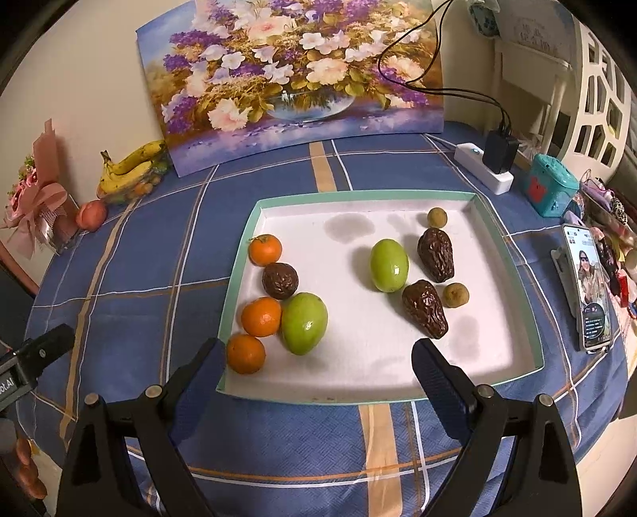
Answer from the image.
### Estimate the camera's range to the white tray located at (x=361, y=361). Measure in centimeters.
19.9 cm

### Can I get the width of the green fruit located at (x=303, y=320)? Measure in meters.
0.038 m

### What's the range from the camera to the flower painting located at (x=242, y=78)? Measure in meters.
0.327 m

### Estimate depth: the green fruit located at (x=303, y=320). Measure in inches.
7.7 in

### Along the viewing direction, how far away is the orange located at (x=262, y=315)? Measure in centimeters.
20.2 cm

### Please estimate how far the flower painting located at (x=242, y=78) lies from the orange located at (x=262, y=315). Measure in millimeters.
424 mm

